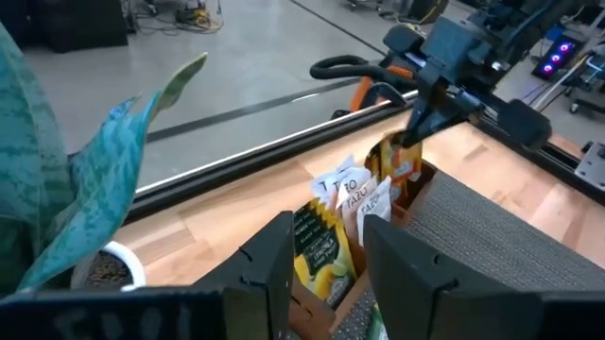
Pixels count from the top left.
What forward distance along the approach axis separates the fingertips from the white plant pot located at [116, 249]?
Still 8.5 cm.
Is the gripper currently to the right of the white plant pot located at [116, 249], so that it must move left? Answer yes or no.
yes
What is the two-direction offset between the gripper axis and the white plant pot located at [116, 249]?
It's 14.3 cm to the left and 6.8 cm down in the gripper's frame.
